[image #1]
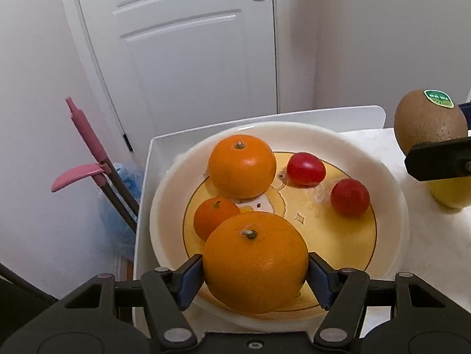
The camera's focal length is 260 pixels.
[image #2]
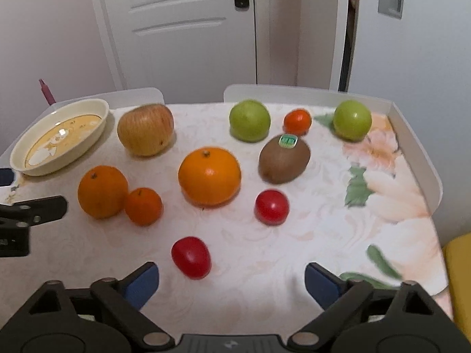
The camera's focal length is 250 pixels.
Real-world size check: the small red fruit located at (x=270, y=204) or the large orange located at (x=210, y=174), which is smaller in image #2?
small red fruit
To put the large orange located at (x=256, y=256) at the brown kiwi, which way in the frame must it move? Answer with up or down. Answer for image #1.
up
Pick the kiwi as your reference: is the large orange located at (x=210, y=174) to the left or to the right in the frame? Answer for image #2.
left
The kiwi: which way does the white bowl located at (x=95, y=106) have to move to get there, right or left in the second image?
right
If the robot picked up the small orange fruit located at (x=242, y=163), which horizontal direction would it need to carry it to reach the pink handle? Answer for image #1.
left
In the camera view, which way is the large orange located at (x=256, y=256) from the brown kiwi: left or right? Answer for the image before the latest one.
left
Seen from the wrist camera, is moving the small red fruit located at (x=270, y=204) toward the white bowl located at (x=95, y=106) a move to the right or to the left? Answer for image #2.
left
